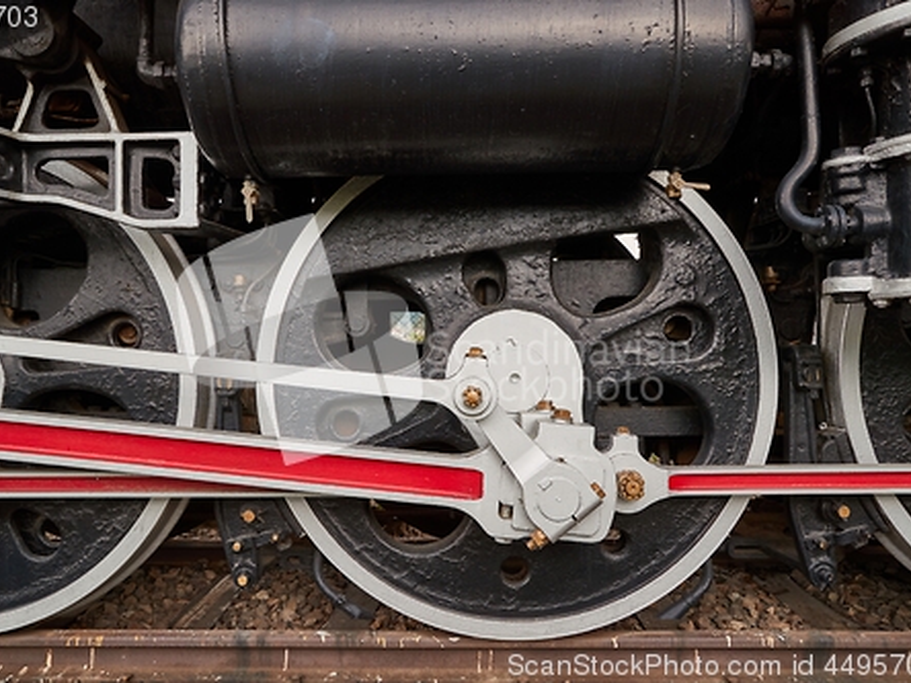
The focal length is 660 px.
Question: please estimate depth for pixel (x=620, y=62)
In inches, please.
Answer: 57.7 inches

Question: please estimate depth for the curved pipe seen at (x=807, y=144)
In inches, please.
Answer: 64.8 inches

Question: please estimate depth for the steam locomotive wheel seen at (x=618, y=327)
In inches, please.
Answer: 70.9 inches

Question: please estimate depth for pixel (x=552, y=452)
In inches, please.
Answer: 65.2 inches

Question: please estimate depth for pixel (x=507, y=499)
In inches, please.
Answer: 66.1 inches

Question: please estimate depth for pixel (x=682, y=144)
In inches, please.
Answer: 62.1 inches

